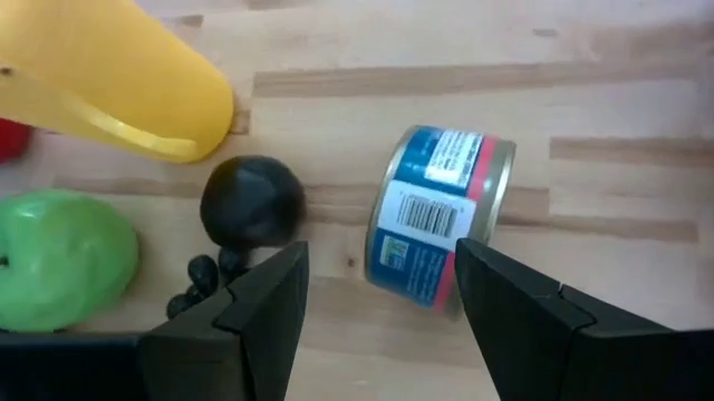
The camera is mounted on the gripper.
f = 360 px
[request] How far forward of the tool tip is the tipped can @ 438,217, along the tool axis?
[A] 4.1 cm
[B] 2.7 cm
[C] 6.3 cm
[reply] B
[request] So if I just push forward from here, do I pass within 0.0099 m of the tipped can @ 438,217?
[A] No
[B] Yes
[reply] A
